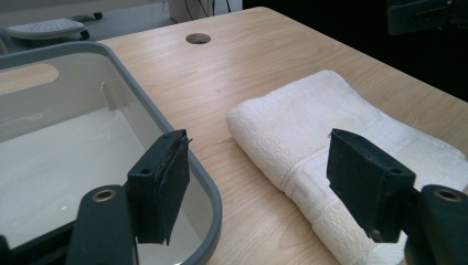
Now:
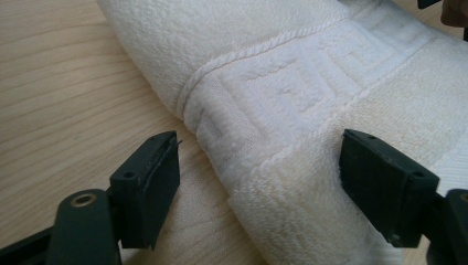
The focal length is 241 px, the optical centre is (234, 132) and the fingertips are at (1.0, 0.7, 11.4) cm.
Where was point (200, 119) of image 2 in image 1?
[295, 189]
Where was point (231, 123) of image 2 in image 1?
[310, 191]
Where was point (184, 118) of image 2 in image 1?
[285, 189]
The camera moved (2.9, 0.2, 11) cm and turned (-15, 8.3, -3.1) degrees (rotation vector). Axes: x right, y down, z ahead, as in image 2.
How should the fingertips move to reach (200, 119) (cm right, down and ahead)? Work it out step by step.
Same point in image 1: (295, 189)
Lens distortion: small
Without the rotation = (295, 189) rotated by (15, -8.3, 3.1) degrees = (256, 126)
Shift in x = 256 - 200 = 56 px
Pixels from centre = 256 - 234 = 22 px
Depth = (focal length · move right - pixels from centre · move ahead) / shift = (241 · 2.9 - 22 · 11) / 56 = (698.9 - 242) / 56 = 456.9 / 56 = 8.2 cm
Right of the camera = (x - centre x) · depth / focal length = (200 - 234) · 8.2 / 241 = -1.2 cm
Down from the camera = (y - centre y) · depth / focal length = (119 - 132) · 8.2 / 241 = -0.4 cm
Offset = (right, down, depth) - fingertips = (-1.2, -0.4, 8.2) - (1.0, 0.7, 11.4) = (-2.2, -1.1, -3.2) cm
Would the fingertips close on that exact spot? no
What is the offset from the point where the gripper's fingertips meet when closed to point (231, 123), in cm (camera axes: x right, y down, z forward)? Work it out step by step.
Same point in image 1: (310, 191)
Lens distortion: small
Without the rotation = (310, 191) rotated by (15, -8.3, 3.1) degrees = (270, 129)
Shift in x = 270 - 231 = 39 px
Pixels from centre = 270 - 234 = 36 px
Depth = (focal length · move right - pixels from centre · move ahead) / shift = (241 · 2.9 - 36 · 11) / 39 = (698.9 - 396) / 39 = 302.9 / 39 = 7.8 cm
Right of the camera = (x - centre x) · depth / focal length = (231 - 234) · 7.8 / 241 = -0.1 cm
Down from the camera = (y - centre y) · depth / focal length = (123 - 132) · 7.8 / 241 = -0.3 cm
Offset = (right, down, depth) - fingertips = (-0.1, -0.3, 7.8) - (1.0, 0.7, 11.4) = (-1.1, -1.0, -3.6) cm
Would the fingertips close on that exact spot? no
